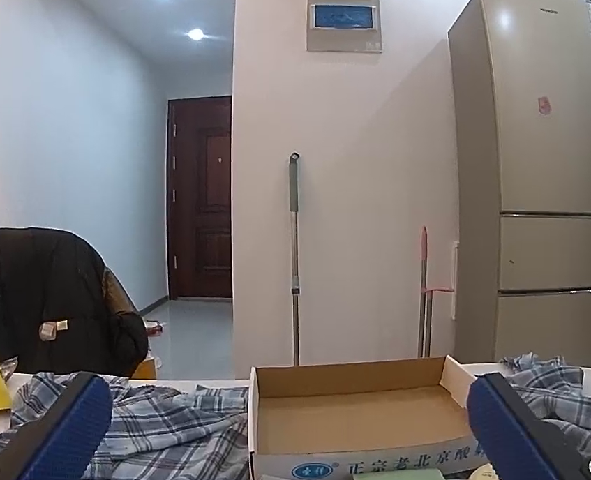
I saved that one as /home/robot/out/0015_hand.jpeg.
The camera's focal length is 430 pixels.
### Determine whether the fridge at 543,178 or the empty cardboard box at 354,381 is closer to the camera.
empty cardboard box

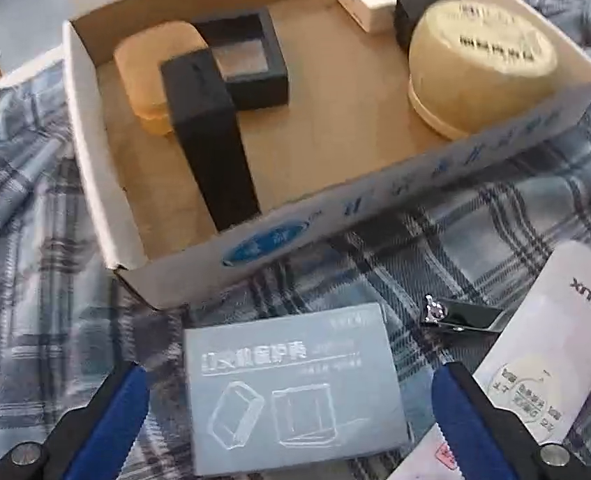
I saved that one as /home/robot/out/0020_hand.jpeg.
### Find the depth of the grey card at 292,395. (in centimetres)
12

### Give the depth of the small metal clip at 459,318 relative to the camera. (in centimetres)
14

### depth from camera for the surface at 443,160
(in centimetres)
15

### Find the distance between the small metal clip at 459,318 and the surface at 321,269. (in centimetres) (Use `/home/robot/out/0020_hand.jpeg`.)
5

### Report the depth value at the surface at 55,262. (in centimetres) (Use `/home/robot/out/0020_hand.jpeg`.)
16

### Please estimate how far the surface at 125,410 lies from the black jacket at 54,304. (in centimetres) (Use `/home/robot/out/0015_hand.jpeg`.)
110

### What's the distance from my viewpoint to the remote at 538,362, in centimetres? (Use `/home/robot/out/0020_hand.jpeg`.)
12

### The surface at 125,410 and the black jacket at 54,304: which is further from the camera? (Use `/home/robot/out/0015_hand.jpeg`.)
black jacket at 54,304

